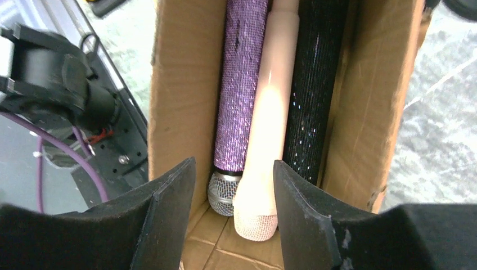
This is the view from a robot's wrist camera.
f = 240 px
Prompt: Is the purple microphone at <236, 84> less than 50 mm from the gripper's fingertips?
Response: No.

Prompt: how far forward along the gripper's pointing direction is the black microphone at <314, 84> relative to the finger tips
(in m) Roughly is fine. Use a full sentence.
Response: For the fingertips to be even with the black microphone at <314, 84>, the arm must advance 0.09 m.

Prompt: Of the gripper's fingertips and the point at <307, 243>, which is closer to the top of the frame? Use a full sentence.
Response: The gripper's fingertips are nearer the top of the frame than the point at <307, 243>.

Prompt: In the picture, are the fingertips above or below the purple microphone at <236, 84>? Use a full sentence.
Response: In the picture, the fingertips are below the purple microphone at <236, 84>.

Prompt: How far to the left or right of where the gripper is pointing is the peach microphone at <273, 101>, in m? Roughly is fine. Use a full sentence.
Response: Seen from the wrist camera, the peach microphone at <273, 101> is offset from the fingertips by 0.03 m right.

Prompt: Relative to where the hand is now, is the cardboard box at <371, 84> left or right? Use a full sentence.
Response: In the photo, the cardboard box at <371, 84> is found to the right of the gripper.

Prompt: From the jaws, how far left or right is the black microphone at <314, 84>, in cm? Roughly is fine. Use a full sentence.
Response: I need to move sideways to line up with the black microphone at <314, 84>, and the move is 7 cm right.

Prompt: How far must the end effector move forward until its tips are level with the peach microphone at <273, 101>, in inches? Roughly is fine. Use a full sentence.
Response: Projected onto the approach axis, the distance from the fingertips to the peach microphone at <273, 101> comes to 3 in.

